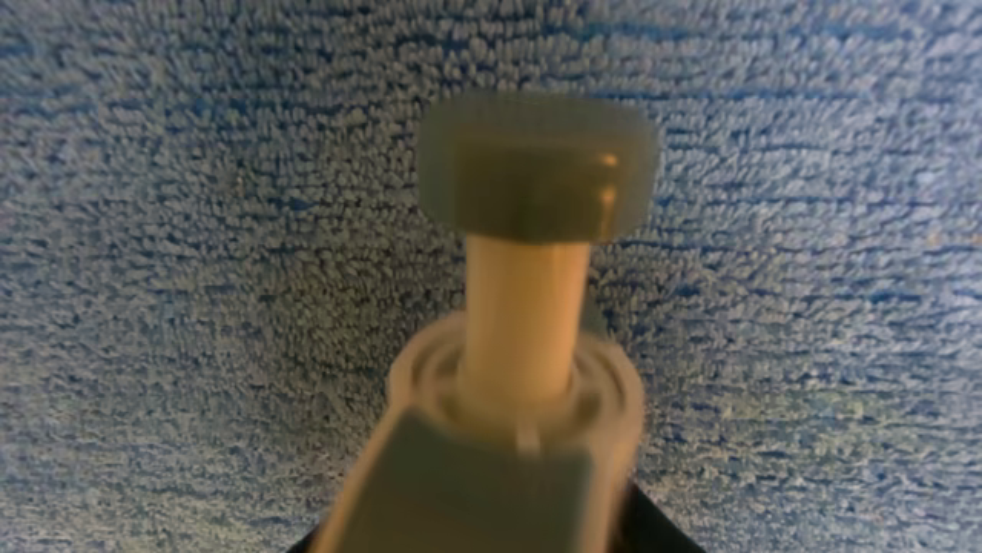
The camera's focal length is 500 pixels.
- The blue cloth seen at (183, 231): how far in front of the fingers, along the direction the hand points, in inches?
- About 0.5 inches, forward only.
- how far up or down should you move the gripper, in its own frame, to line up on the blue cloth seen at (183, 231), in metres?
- The TCP, moving up or down in the tool frame to center on the blue cloth seen at (183, 231), needs to go 0.041 metres up.
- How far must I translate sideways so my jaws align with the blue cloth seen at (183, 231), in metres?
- Roughly 0.057 metres to the left for the blue cloth seen at (183, 231).
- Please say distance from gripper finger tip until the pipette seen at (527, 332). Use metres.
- Estimated at 0.032 metres.
